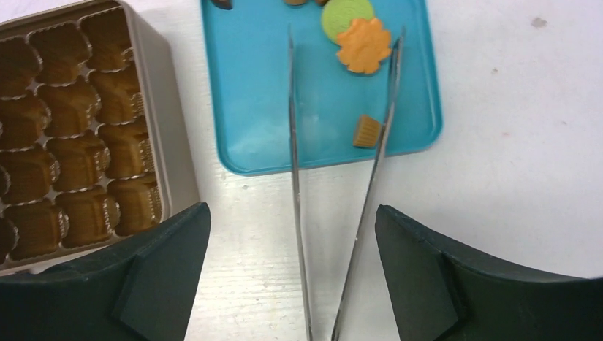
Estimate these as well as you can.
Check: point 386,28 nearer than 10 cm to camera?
Nope.

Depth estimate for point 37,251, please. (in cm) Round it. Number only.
24

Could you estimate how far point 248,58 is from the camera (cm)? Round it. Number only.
28

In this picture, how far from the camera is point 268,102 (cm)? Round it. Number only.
27

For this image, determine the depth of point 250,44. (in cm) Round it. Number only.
28

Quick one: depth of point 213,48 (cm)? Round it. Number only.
28

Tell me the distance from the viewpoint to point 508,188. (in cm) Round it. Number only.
25

